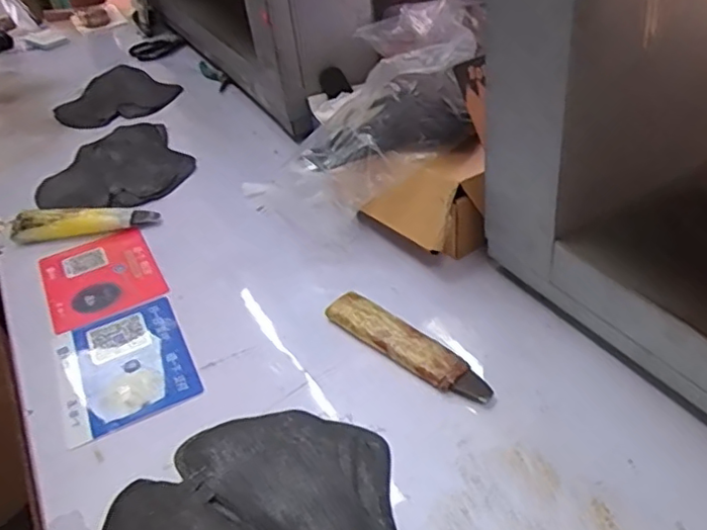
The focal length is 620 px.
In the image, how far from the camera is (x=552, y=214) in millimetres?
524

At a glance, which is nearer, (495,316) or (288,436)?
(288,436)

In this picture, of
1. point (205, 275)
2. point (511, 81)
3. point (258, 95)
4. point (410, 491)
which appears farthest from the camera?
point (258, 95)

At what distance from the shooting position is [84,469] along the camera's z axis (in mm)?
522

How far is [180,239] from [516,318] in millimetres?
436

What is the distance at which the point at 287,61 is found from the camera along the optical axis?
2.820 ft

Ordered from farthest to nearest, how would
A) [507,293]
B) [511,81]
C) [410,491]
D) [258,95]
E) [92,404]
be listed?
[258,95] > [507,293] > [92,404] > [511,81] > [410,491]

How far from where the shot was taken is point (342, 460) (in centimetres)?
48.6

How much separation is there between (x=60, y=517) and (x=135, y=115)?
2.524ft

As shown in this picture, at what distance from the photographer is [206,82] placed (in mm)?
1198

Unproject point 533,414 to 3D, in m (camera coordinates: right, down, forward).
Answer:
(0.152, 0.126, 0.512)

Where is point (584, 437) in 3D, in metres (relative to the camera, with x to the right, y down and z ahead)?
(0.185, 0.138, 0.485)

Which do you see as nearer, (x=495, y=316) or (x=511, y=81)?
(x=511, y=81)

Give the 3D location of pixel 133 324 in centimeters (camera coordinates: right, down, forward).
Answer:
(-22.9, 6.2, 65.9)

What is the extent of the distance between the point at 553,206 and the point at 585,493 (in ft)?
0.755

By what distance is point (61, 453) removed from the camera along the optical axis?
0.540m

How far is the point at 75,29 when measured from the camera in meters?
1.508

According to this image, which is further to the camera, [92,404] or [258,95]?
[258,95]

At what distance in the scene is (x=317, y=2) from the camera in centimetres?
83.5

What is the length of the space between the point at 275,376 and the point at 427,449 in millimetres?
157

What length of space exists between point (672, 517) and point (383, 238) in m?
0.410

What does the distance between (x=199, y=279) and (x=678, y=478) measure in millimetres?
534

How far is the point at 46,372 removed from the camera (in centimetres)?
62.1
